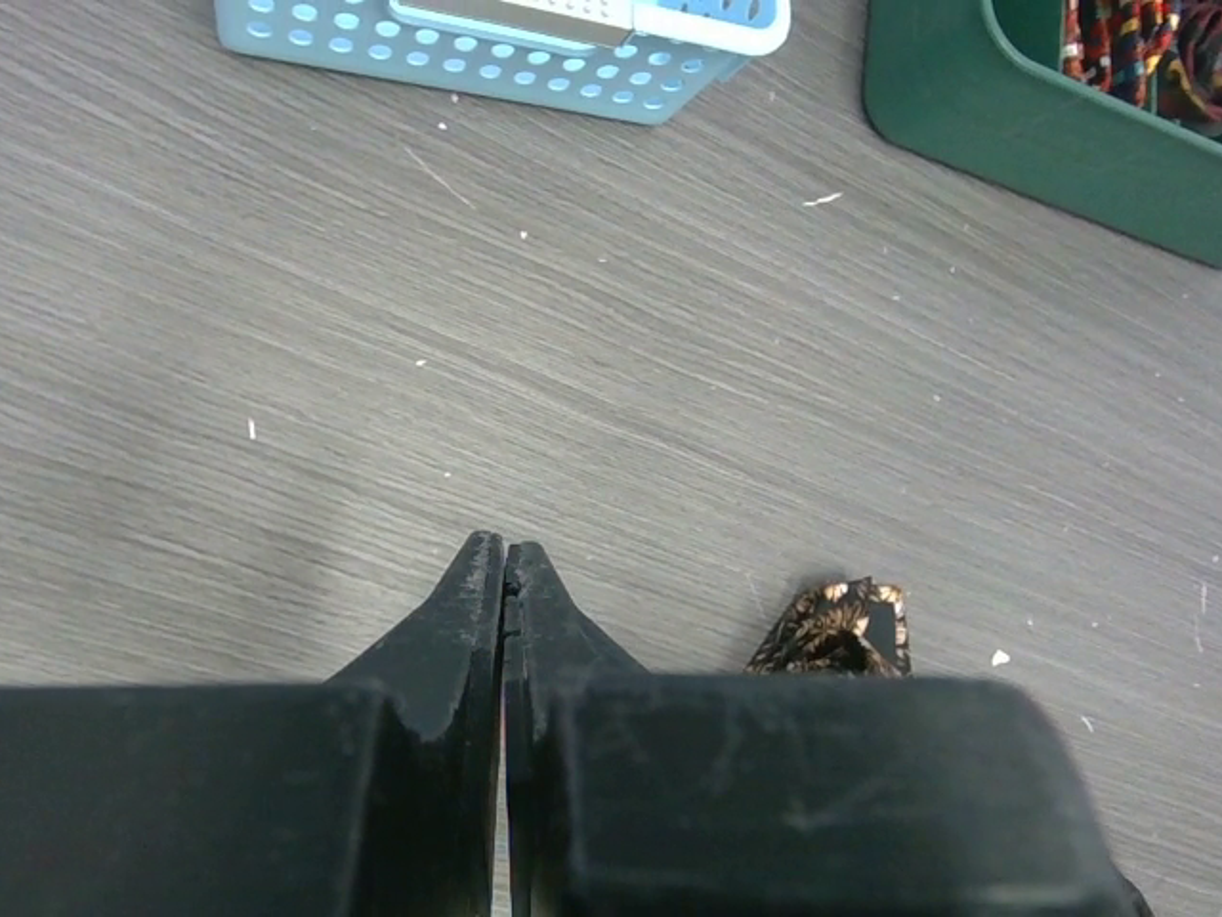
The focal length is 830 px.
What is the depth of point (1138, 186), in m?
0.41
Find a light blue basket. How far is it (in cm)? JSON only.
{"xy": [695, 39], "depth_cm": 28.3}
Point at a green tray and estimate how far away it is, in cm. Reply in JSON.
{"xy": [970, 100], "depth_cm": 36.6}
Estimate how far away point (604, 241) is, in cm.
35.9
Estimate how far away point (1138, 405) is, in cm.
45.1
